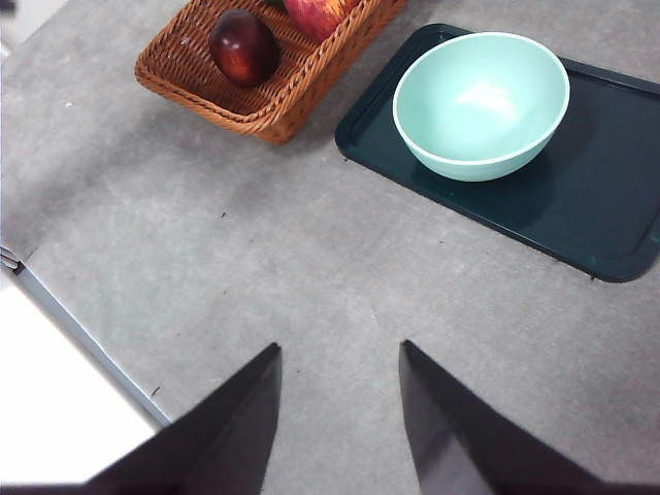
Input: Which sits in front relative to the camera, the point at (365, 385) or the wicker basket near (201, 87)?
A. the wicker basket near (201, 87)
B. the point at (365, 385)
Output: B. the point at (365, 385)
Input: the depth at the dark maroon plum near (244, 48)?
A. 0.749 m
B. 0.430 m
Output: B. 0.430 m
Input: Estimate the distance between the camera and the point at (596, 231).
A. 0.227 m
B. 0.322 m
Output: B. 0.322 m
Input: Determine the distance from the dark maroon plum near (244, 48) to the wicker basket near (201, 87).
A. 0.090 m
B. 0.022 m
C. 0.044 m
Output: A. 0.090 m
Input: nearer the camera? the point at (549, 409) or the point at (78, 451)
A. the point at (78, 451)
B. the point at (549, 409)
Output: B. the point at (549, 409)
